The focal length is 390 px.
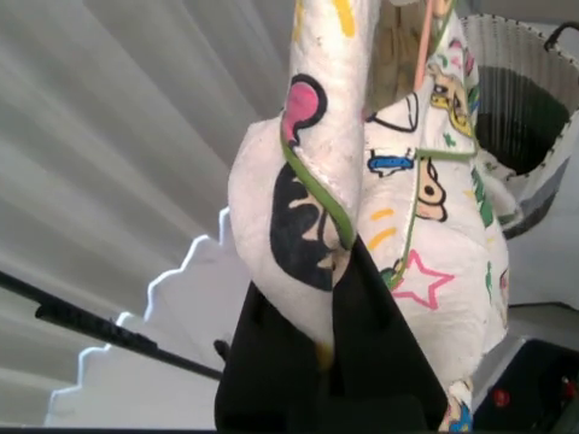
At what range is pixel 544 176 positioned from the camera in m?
0.816

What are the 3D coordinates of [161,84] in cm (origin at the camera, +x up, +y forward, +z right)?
(40.0, 117.1, -39.0)

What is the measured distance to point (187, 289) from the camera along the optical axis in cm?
150.0

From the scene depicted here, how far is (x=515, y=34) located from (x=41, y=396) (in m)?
1.884

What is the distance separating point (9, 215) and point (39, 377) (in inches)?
25.94

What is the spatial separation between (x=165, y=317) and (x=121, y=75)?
34.53 inches

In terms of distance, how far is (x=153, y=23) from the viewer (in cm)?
107.4

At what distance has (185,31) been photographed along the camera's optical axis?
113.6cm

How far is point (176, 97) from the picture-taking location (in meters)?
1.220

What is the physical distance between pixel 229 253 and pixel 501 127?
39.48 inches

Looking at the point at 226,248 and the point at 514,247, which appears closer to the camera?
the point at 514,247

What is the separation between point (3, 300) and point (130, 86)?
78.0 cm

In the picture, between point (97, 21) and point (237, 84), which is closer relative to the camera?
point (97, 21)

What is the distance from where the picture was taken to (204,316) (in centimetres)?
141.1

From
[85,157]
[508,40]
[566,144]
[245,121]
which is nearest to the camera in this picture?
[566,144]

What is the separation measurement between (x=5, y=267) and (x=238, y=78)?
0.928 meters

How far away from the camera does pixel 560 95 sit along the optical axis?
88.0 cm

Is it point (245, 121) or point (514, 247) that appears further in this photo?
point (245, 121)

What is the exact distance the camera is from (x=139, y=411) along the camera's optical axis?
51.26 inches

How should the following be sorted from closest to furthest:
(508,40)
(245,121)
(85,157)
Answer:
1. (508,40)
2. (85,157)
3. (245,121)

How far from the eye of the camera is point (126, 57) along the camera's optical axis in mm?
1071

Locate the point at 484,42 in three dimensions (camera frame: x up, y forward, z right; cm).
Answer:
(45.4, 103.8, 50.6)

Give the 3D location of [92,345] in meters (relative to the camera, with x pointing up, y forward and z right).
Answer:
(-0.506, 1.497, -0.775)
